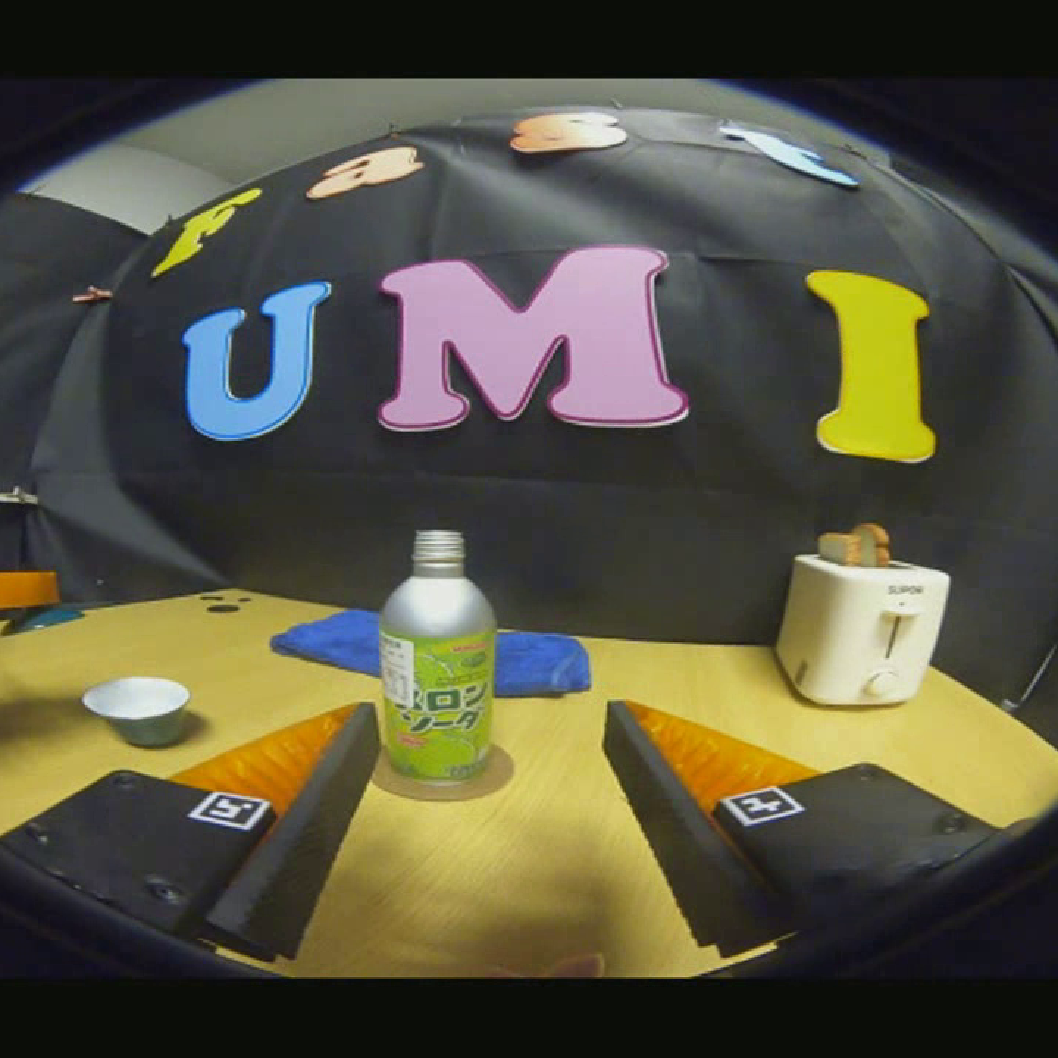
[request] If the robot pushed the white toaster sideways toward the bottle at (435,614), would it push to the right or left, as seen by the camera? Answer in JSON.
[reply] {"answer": "left"}
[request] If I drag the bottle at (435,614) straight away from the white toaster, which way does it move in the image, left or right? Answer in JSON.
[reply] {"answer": "left"}
